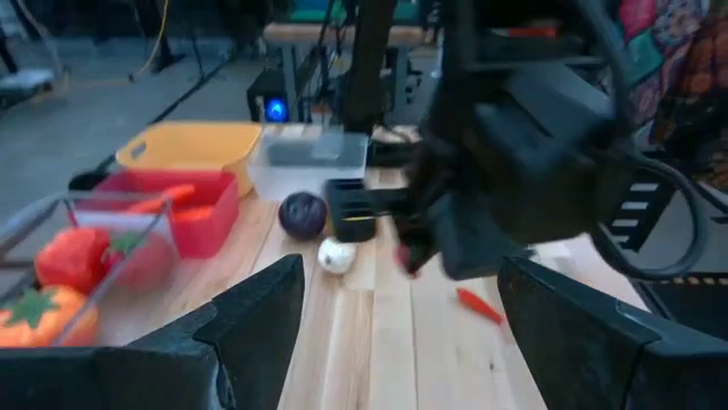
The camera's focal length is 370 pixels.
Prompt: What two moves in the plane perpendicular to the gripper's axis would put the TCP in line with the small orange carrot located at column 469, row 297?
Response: Right by 0.106 m / down by 0.187 m

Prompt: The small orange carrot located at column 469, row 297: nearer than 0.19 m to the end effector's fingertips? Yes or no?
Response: No

